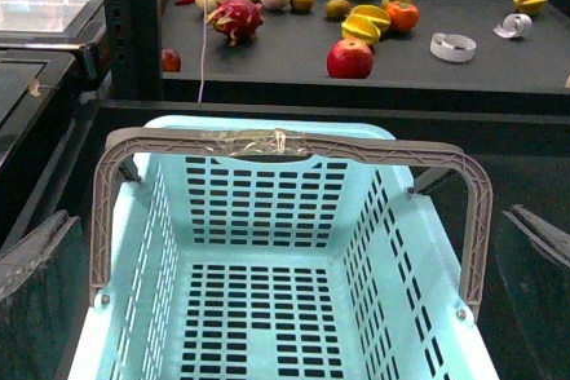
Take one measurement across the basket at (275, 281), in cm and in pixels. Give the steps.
Actual size ≈ 28.6 cm
Edge pixels: (91, 273), (482, 273)
Apparent size = 482 - 91 = 391 px
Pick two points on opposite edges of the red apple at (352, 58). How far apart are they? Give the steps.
Actual size ≈ 9.4 cm
Edge pixels: (327, 58), (372, 58)
Apparent size = 372 - 327 = 45 px
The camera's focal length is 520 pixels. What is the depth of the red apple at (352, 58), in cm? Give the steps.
Depth = focal length · actual size / apparent size = 520 · 9.4 / 45 = 108.6 cm
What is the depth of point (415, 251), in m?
0.46
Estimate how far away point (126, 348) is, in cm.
40.3
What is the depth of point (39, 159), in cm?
70.2
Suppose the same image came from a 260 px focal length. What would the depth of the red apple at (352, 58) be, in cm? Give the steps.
Depth = focal length · actual size / apparent size = 260 · 9.4 / 45 = 54.3 cm
